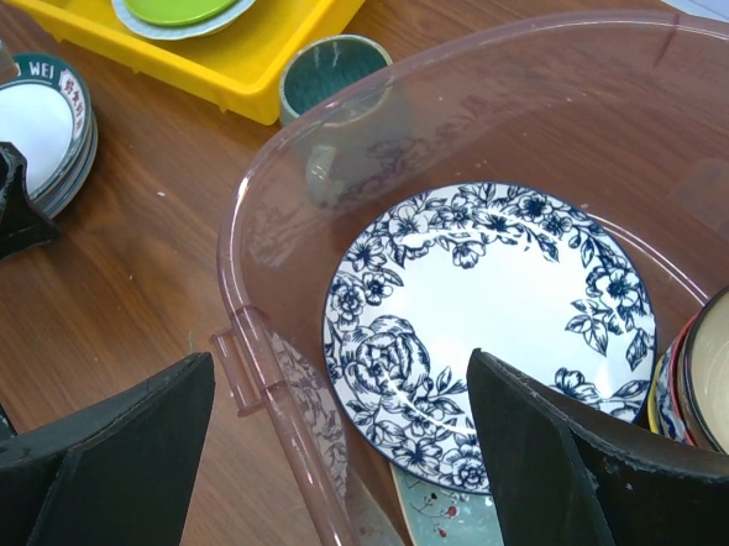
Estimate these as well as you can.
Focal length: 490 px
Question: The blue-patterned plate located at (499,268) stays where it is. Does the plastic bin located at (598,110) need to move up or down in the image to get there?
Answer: Down.

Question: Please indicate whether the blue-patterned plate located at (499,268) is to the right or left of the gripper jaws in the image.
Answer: Right.

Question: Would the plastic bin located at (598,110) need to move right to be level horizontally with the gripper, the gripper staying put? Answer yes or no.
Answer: No.

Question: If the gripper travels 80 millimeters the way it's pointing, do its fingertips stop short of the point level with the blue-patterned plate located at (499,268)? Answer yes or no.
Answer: Yes.

